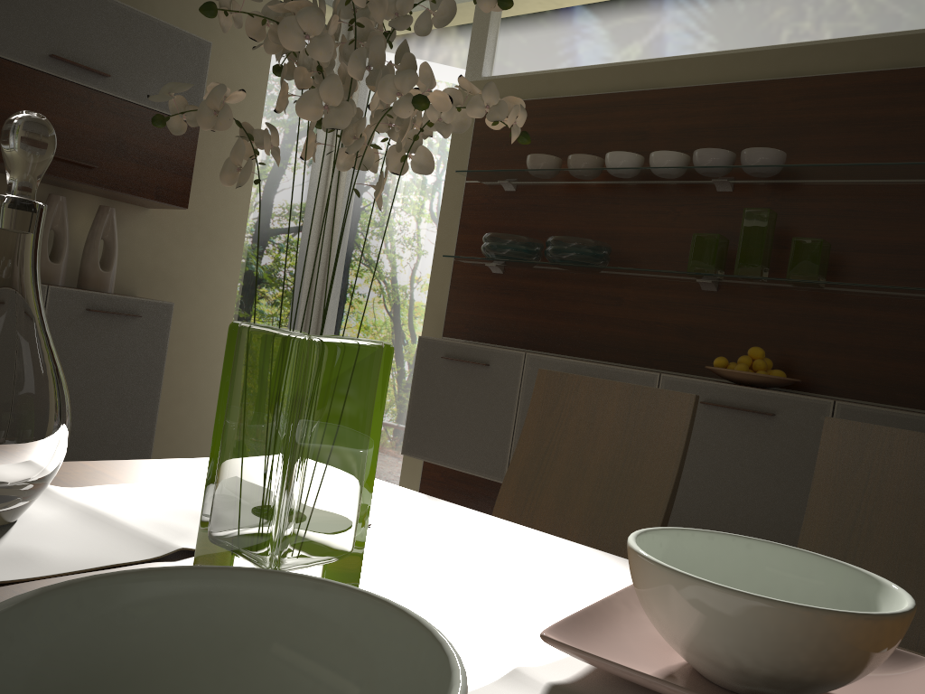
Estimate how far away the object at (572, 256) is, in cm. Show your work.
Edge pixels: (544, 253), (608, 257)
Real span ≈ 28.1 cm
Span in pixels = √((608 - 544)² + (257 - 253)²) = 64 px
Focal length ≈ 800 px
Depth = focal length · real span / span in pixels = 800 · 28.1 / 64 = 351.2 cm
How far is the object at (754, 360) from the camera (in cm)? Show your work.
Edge pixels: (713, 363), (786, 374)
Real span ≈ 27.3 cm
Span in pixels = √((786 - 713)² + (374 - 363)²) = 74 px
Depth = focal length · real span / span in pixels = 800 · 27.3 / 74 = 295.1 cm
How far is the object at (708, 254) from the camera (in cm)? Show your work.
Edge pixels: (689, 253), (726, 253)
Real span ≈ 14.6 cm
Span in pixels = 726 - 689 = 37 px
Depth = focal length · real span / span in pixels = 800 · 14.6 / 37 = 315.7 cm
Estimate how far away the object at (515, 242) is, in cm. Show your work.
Edge pixels: (482, 237), (541, 244)
Real span ≈ 27.4 cm
Span in pixels = √((541 - 482)² + (244 - 237)²) = 59 px
Depth = focal length · real span / span in pixels = 800 · 27.4 / 59 = 371.5 cm
